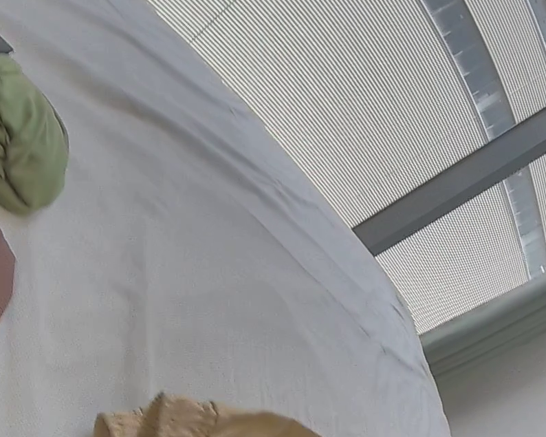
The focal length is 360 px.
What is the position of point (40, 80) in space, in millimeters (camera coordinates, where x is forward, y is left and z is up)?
(315, 226, 150)

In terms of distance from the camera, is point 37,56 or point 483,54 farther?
point 483,54

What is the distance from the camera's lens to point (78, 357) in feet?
0.614

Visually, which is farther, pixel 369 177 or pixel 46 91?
pixel 369 177

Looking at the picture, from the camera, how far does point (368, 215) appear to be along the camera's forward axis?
159.3 centimetres

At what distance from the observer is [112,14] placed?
0.609 meters

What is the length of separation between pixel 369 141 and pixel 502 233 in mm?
803

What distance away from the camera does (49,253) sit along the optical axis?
0.218 metres

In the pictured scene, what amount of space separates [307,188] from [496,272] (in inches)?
47.96

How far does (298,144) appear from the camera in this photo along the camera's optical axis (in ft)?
4.520

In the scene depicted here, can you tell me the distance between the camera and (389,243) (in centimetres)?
151.4

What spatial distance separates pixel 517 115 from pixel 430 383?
1155mm

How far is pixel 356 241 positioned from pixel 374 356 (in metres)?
0.670

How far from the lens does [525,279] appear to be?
5.672ft

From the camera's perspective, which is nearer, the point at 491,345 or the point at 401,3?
the point at 401,3

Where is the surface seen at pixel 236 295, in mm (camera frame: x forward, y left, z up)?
(383, 39, -83)

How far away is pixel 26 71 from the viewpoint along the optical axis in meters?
0.306

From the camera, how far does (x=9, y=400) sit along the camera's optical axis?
0.136 meters

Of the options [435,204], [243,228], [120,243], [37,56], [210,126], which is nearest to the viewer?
[120,243]

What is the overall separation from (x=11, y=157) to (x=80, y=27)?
36.0cm

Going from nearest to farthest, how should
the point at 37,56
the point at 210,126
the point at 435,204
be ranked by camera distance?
the point at 37,56, the point at 210,126, the point at 435,204

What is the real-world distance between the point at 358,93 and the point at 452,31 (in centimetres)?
41.2

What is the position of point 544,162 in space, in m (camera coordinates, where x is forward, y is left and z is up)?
(1.406, -1.190, 0.302)
